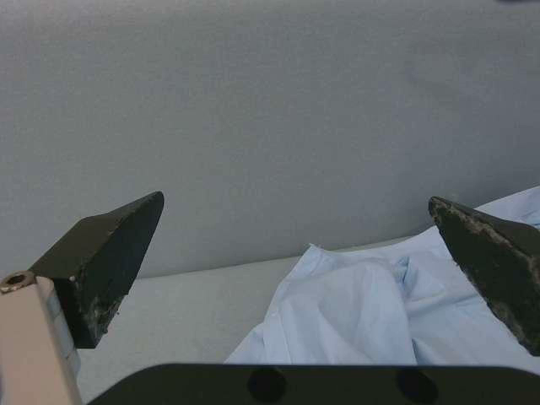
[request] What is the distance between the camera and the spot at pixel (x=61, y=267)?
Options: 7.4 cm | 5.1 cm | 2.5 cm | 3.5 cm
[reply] 7.4 cm
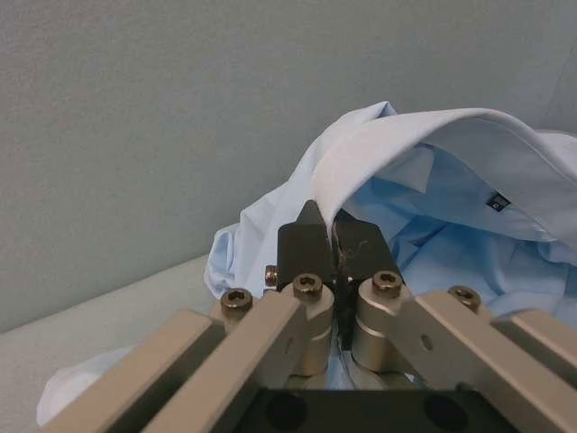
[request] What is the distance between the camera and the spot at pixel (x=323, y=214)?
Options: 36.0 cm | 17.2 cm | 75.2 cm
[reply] 17.2 cm
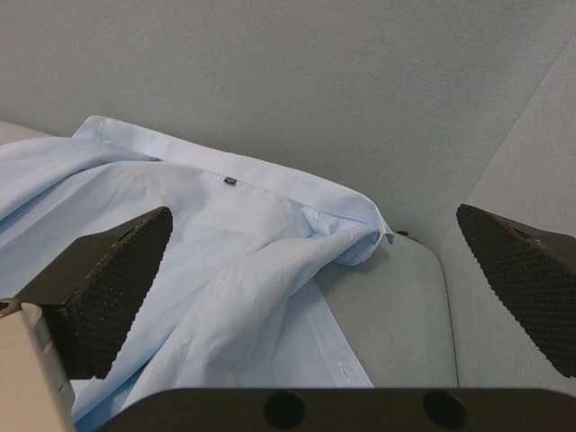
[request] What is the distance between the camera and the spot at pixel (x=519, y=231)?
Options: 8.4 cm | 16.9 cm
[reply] 8.4 cm
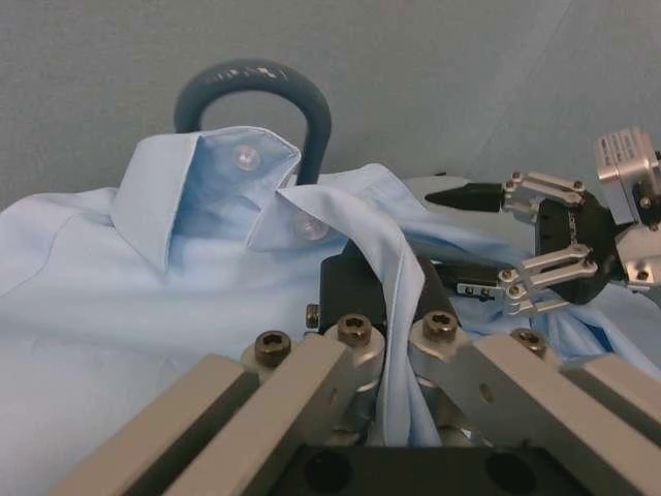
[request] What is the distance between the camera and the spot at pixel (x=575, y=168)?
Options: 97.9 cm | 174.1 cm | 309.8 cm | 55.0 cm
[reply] 55.0 cm
